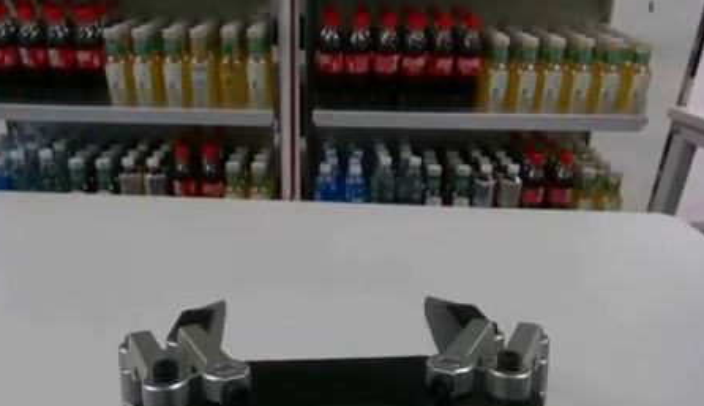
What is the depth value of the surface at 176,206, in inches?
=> Approx. 22.8 in
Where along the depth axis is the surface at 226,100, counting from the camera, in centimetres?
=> Approx. 138.8 cm
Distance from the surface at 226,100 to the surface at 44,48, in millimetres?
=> Approx. 471 mm
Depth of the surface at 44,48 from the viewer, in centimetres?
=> Approx. 132.8 cm
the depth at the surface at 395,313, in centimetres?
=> Approx. 40.8 cm
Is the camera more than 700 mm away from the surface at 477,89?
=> Yes
